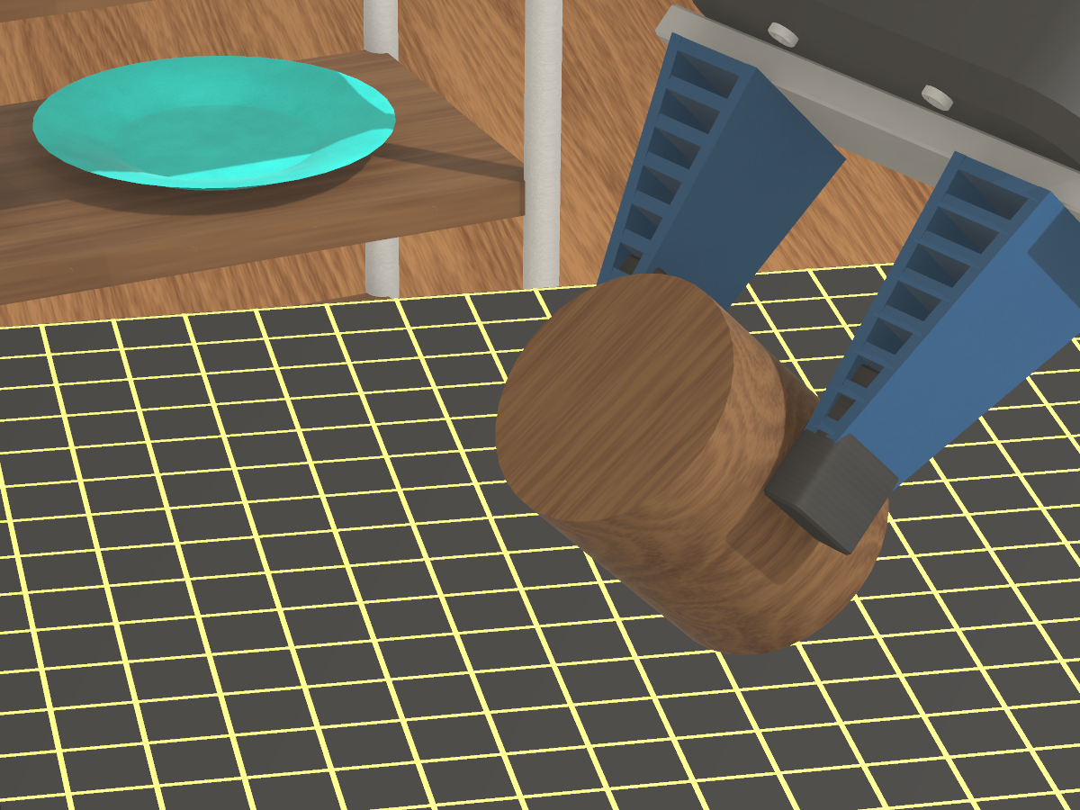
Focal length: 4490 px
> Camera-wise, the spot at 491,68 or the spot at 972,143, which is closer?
The spot at 972,143.
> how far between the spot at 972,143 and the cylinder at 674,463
Around 69 mm.
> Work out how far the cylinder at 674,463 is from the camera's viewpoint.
Around 669 mm.
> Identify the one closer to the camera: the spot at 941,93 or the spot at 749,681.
The spot at 941,93.
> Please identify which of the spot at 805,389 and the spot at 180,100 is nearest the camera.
The spot at 805,389.
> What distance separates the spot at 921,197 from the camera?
Around 3281 mm.
